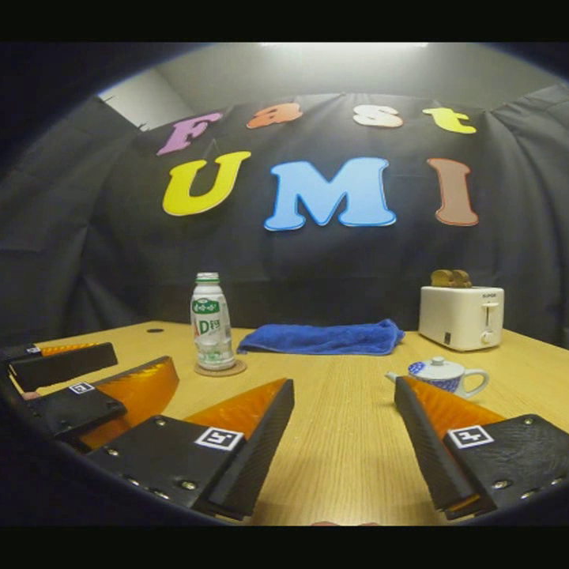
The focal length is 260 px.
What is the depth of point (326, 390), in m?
0.33
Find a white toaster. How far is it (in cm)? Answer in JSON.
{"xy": [460, 316], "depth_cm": 45.8}
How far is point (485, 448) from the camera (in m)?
0.06
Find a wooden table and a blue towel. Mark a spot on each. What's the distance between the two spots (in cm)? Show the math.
Wooden table: pixel (342, 427), depth ≈ 23.8 cm
Blue towel: pixel (322, 338), depth ≈ 54.3 cm
Gap in the image plane ≈ 6.9 cm
Depth gap = 54.3 - 23.8 = 30.5 cm
Straight-line distance = √(gap in the image plane² + depth gap²) = √(6.9² + 30.5²) = 31.3 cm
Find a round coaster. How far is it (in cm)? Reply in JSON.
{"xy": [220, 369], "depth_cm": 39.2}
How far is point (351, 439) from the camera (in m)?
0.21
